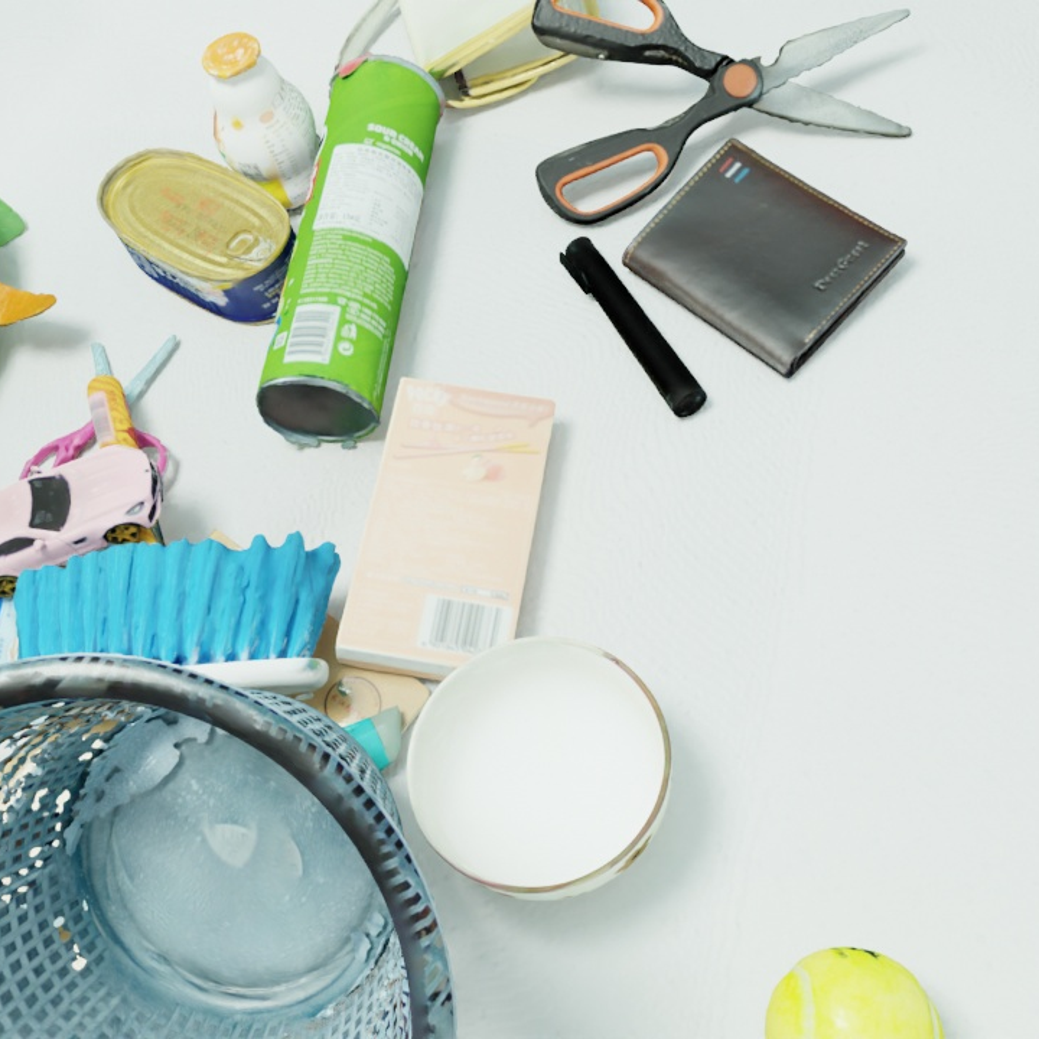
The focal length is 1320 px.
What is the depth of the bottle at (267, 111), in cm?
80.0
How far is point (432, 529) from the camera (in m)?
0.654
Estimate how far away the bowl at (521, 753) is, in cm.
58.1
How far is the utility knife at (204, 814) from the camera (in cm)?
61.8
